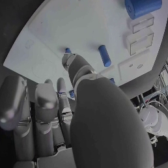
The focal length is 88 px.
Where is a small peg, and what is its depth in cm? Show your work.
Location: (105, 54)
Endpoints: (100, 45), (108, 66)
Size in the image = sqrt((108 - 100)^2 + (66 - 45)^2) = 22 px
Physical size ≈ 4.0 cm
Distance from the camera = focal length * physical size / size in the image = 88 * 4.0 / 22 = 16.0 cm
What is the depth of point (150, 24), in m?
0.132
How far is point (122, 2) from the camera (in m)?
0.107
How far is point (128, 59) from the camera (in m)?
0.239
